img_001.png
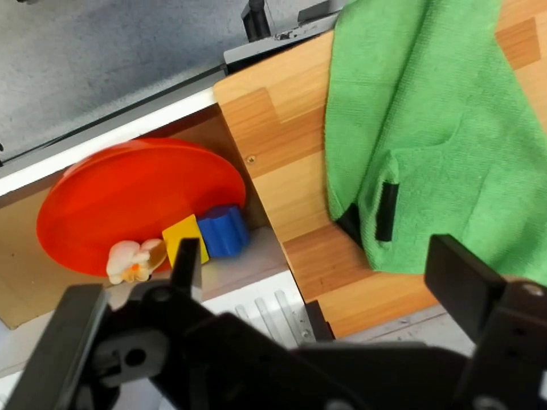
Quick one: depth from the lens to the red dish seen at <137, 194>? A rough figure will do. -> 37 cm
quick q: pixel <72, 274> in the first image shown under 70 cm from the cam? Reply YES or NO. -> YES
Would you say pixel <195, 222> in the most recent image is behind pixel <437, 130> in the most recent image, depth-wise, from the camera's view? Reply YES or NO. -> YES
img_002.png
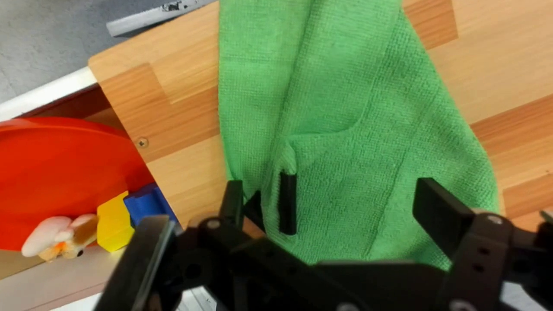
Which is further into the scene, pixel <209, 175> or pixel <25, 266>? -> Pixel <25, 266>
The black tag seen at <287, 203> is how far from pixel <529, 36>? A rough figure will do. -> 18 cm
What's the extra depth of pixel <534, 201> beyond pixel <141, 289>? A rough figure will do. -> 14 cm
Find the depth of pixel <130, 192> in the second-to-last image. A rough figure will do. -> 36 cm
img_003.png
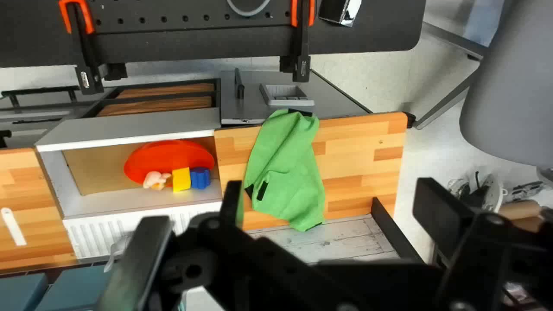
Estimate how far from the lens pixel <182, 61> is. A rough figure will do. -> 107 cm
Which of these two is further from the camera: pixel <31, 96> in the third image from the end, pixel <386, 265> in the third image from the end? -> Pixel <31, 96> in the third image from the end
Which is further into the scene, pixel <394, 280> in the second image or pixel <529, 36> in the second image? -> Pixel <529, 36> in the second image
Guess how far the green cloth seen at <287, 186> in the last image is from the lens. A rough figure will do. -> 65 cm
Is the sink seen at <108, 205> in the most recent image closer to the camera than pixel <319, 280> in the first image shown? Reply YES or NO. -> NO
